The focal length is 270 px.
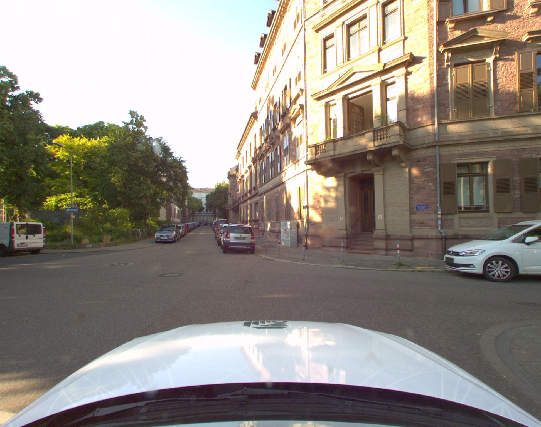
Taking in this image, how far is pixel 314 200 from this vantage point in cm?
1535

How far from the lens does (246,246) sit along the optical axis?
48.0 feet

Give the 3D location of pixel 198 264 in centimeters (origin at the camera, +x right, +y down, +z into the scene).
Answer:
(-280, 195, 1035)

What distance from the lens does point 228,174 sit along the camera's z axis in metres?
67.9

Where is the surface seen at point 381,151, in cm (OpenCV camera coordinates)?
(489, -267, 1210)

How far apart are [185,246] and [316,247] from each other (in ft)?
31.9

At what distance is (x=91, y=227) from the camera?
19.8m

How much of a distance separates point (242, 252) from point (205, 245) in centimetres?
524

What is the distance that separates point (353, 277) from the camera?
763 centimetres

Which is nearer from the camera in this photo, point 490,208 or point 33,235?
point 490,208

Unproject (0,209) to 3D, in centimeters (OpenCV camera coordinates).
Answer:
(-4901, -76, 4739)

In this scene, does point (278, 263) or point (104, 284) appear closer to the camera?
point (104, 284)

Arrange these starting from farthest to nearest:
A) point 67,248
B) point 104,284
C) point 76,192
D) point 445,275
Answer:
point 76,192, point 67,248, point 445,275, point 104,284

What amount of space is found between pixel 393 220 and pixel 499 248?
500cm

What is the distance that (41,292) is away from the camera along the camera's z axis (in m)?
6.30

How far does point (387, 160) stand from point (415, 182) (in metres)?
1.56

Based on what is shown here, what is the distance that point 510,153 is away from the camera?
10.7 meters

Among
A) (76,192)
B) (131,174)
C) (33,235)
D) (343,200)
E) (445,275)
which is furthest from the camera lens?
(76,192)

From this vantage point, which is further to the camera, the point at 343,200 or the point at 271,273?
the point at 343,200

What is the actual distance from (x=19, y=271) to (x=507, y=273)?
1530 cm

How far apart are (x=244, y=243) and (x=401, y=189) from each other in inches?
317

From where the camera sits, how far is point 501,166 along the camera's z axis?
35.0 ft

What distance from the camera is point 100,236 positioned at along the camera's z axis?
1962 centimetres
